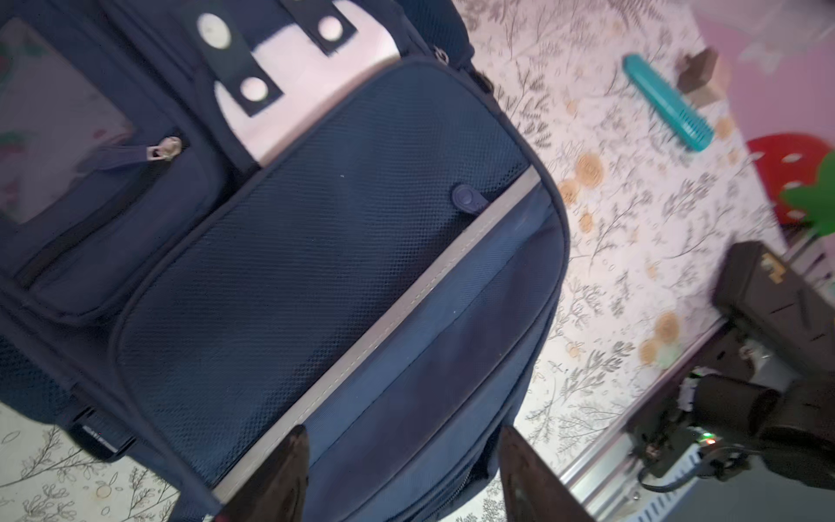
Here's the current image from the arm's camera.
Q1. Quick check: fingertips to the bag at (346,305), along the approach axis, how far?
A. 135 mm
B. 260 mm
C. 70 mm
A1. C.

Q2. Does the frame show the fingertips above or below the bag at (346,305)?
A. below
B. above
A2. A.

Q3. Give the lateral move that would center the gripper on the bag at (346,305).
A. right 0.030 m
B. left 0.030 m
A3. B.

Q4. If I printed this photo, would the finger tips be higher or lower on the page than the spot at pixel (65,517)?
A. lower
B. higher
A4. B.

